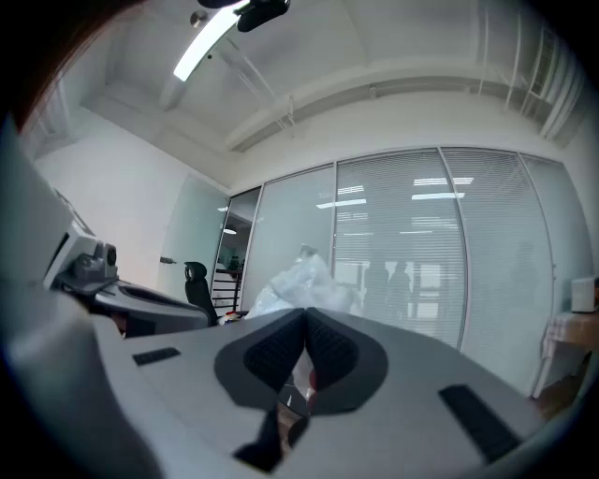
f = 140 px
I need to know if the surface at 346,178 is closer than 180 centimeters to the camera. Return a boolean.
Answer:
true
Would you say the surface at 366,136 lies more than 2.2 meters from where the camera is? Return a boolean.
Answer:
false
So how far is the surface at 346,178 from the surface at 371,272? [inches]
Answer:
roughly 36.8 inches
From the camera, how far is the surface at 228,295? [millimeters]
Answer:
roughly 2552 millimeters
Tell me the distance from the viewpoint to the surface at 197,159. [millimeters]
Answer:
roughly 1892 millimeters
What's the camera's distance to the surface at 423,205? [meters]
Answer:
roughly 0.909 meters
